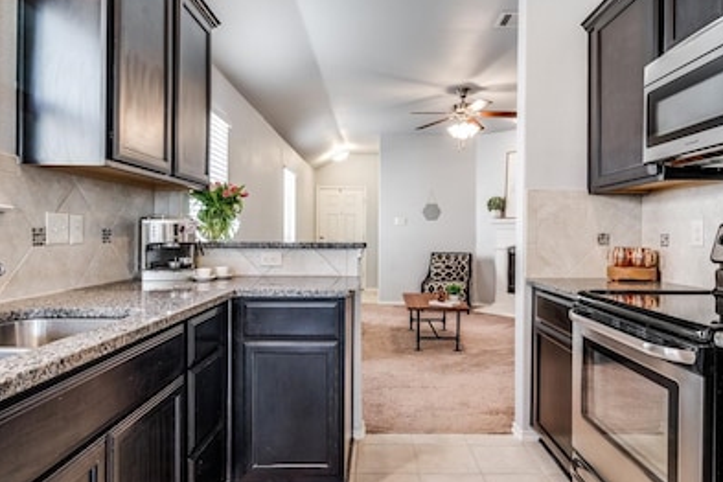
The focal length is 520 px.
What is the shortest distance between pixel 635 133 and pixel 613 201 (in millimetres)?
583

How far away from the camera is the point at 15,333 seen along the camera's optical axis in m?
1.65

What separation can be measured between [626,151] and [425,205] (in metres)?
5.74

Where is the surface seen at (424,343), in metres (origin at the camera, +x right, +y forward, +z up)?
(0.65, 5.29, -1.05)

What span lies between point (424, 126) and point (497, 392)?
4.32 metres

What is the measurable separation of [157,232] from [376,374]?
90.7 inches

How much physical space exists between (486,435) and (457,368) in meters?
1.38

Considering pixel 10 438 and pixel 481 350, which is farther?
pixel 481 350

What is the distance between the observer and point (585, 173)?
2827mm

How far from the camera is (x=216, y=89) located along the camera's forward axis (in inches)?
177

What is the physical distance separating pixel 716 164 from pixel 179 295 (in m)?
2.22

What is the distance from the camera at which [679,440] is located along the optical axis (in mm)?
1354

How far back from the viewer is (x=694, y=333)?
1.30 meters

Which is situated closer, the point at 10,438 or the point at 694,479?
the point at 10,438

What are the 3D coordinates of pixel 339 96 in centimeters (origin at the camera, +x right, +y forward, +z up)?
(-25, 602, 168)

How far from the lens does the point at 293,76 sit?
5.08m

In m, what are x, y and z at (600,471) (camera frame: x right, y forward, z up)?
(0.85, 1.82, -0.82)

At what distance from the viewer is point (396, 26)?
13.1ft

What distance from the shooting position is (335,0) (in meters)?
3.55

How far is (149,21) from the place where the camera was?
85.5 inches

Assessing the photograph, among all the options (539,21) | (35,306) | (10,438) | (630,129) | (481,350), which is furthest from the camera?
(481,350)

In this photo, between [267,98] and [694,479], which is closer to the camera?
[694,479]

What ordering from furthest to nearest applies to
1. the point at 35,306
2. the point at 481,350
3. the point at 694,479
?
1. the point at 481,350
2. the point at 35,306
3. the point at 694,479
